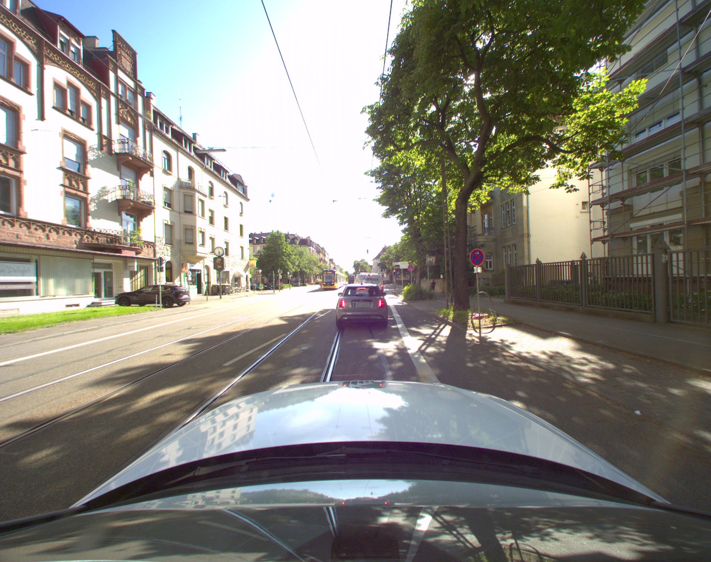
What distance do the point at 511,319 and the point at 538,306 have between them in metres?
4.42

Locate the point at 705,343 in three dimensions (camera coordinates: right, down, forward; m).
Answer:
(6.96, 1.27, 5.37)

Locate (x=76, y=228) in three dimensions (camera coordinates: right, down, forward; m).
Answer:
(-17.91, -3.13, 16.80)

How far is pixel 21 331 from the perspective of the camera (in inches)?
362

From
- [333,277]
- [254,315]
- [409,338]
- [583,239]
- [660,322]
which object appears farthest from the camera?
[333,277]

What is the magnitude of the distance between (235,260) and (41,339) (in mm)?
31961

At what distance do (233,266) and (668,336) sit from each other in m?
41.3

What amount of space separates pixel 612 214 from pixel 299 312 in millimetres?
17825

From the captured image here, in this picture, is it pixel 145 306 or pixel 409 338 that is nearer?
pixel 409 338

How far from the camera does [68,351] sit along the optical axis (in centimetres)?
658

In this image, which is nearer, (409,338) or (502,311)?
(409,338)

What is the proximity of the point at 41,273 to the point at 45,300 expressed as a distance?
1.52 m

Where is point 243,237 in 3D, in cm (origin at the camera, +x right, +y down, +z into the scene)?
(-1860, -652, 4221)

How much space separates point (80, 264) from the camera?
672 inches

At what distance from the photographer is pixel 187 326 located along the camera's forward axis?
10047mm

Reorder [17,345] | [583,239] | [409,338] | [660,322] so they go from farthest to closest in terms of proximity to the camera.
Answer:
[583,239], [17,345], [660,322], [409,338]

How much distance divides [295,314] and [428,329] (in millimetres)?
6759

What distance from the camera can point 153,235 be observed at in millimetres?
23385

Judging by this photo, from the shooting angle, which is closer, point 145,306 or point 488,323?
point 488,323

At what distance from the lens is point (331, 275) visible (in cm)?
4571

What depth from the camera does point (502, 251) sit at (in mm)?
25953

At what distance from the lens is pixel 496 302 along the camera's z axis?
50.2 ft

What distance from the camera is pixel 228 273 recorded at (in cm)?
3720
